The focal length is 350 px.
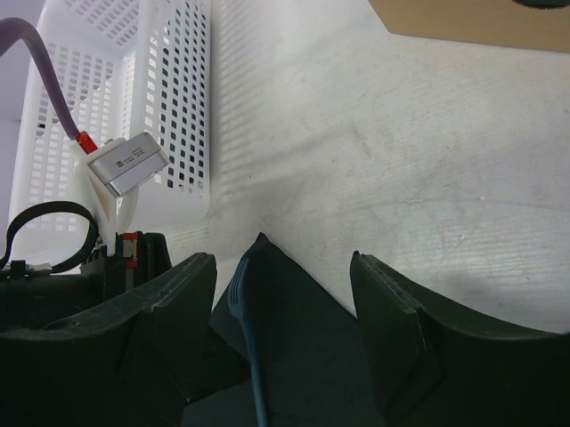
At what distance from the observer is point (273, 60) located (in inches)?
12.76

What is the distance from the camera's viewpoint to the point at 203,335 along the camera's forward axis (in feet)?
0.44

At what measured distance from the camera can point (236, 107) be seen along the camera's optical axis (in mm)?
345

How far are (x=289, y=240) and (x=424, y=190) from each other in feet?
0.36

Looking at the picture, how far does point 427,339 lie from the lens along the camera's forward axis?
0.07 meters

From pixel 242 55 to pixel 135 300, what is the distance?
1.049 feet

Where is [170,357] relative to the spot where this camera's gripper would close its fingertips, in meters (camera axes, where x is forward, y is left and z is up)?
(-0.053, 0.028, -0.022)

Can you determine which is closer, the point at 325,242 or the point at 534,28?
the point at 534,28

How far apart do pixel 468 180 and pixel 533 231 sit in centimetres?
4.3

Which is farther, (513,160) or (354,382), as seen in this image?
(354,382)

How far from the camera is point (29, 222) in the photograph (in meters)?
0.40

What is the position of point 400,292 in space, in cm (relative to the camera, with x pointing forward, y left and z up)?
(9.5, -3.2, -2.2)

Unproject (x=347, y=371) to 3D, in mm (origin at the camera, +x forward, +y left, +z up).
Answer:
(228, -42, -104)

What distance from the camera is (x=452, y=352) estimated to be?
2.45 inches

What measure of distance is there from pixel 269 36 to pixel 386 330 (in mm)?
310

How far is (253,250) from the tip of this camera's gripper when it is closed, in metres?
0.15

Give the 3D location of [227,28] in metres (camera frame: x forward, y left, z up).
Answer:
(0.377, 0.060, 0.199)

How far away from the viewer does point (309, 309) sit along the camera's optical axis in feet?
0.83

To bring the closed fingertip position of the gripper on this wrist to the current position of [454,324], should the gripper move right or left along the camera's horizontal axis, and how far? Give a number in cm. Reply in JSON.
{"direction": "right", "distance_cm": 3.8}

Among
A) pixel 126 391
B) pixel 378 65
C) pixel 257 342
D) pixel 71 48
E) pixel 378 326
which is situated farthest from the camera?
pixel 71 48

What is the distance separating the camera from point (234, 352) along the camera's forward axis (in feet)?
0.78

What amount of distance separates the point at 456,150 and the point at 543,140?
0.04 meters

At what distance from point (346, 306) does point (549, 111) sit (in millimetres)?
163

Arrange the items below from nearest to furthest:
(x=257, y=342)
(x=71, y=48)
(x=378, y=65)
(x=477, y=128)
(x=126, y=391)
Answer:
(x=126, y=391)
(x=477, y=128)
(x=378, y=65)
(x=257, y=342)
(x=71, y=48)

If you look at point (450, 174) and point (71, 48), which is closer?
point (450, 174)

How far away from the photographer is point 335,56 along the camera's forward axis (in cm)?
28.1

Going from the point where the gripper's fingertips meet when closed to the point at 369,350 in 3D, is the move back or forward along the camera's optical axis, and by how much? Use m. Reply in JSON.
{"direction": "back", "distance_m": 0.025}
